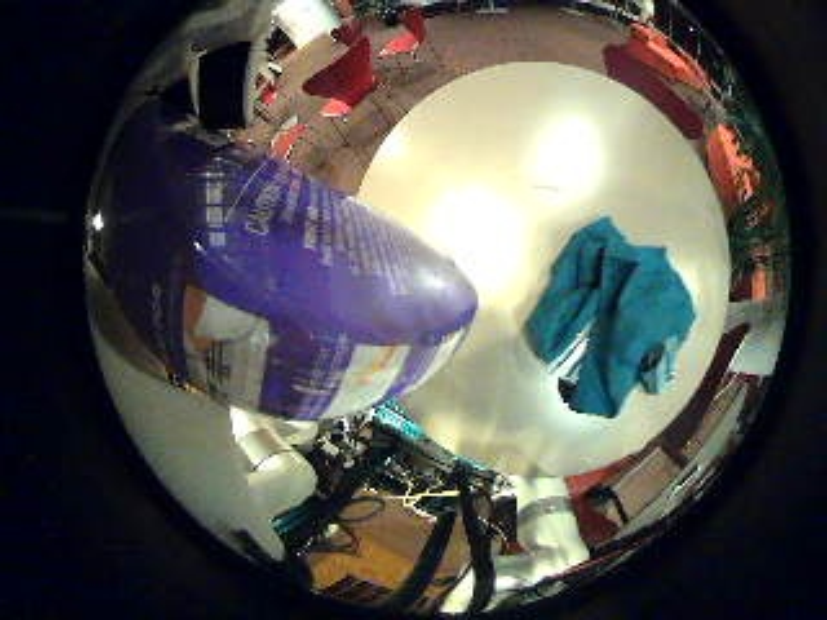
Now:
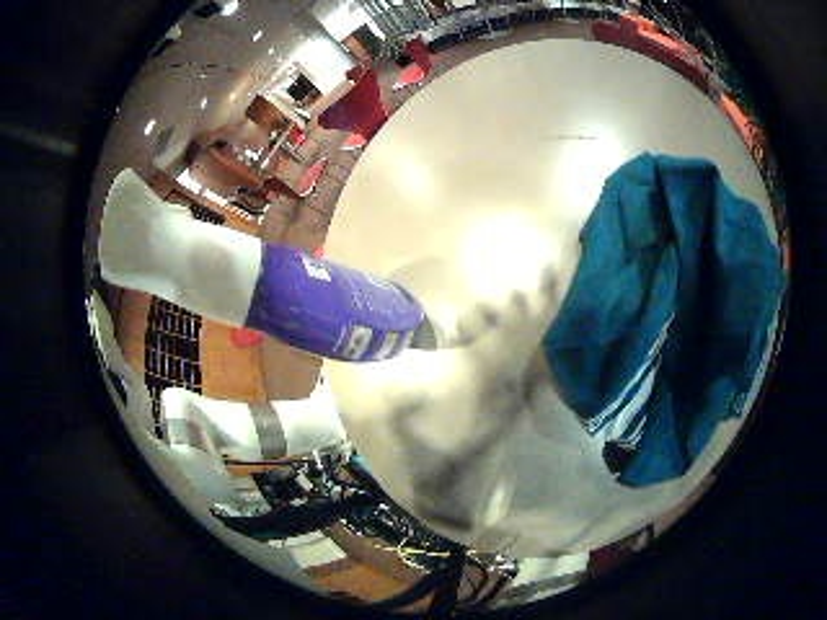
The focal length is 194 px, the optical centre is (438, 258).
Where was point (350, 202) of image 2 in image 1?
[370, 202]
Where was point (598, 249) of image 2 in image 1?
[561, 277]
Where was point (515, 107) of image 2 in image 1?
[523, 142]
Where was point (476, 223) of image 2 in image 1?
[488, 245]
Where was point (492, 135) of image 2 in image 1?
[502, 170]
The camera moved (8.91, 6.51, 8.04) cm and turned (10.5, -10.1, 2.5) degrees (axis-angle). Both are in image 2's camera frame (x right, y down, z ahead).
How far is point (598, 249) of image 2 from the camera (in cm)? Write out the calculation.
Same point in image 1: (561, 277)
Lens distortion: too large to triangulate
Estimated depth ≈ 11.6 cm
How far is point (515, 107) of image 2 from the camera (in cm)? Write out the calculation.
Same point in image 1: (523, 142)
Lens distortion: too large to triangulate
Estimated depth ≈ 23.9 cm
